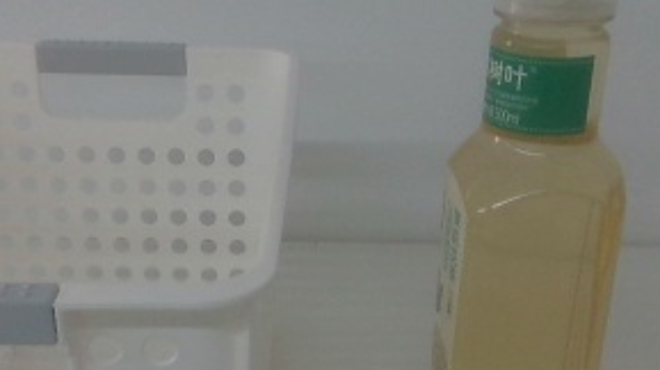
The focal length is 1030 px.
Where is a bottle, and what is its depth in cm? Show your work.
Position in the image: (535, 181)
Edge pixels: (443, 214), (621, 226)
Span in the image = √((621 - 443)² + (226 - 214)²) = 178 px
Actual span ≈ 6.1 cm
Depth = focal length · actual span / span in the image = 1030 · 6.1 / 178 = 35.3 cm
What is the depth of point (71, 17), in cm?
58.2
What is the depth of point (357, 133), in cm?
61.3
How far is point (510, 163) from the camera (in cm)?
34.7
